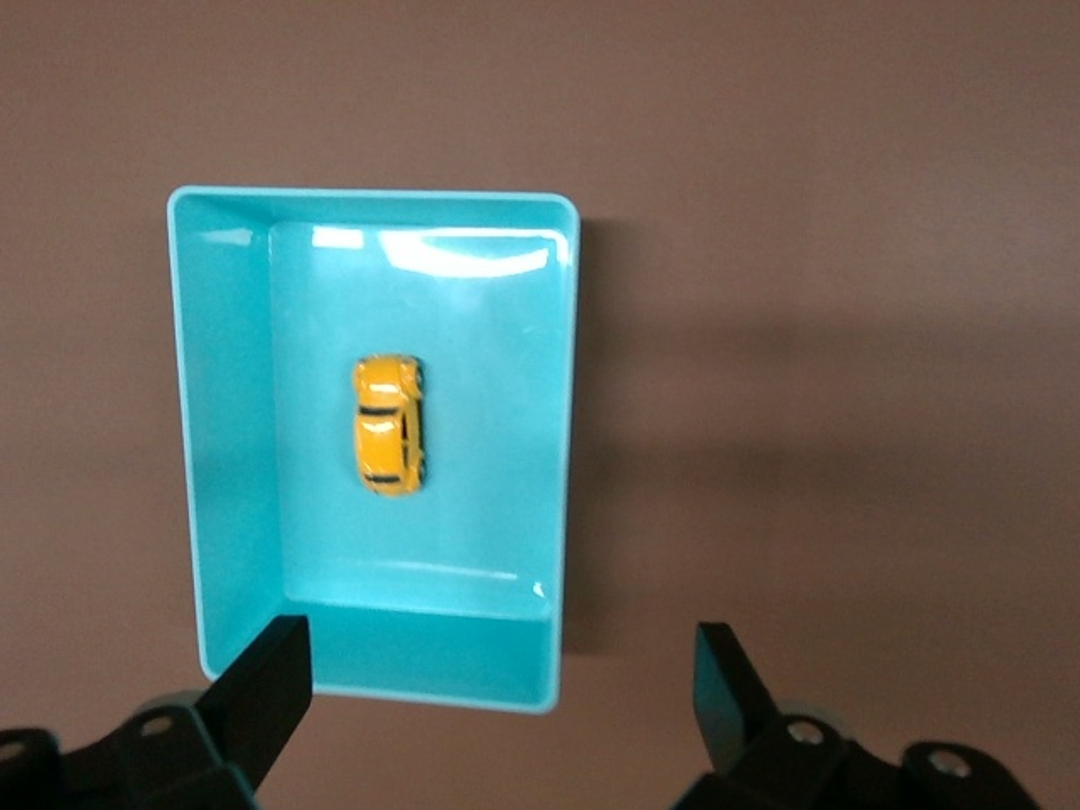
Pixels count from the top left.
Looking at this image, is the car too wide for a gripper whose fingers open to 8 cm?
no
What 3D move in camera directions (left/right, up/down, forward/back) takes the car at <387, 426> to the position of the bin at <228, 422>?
10.6 cm to the left, 0.3 cm up, 1.6 cm back
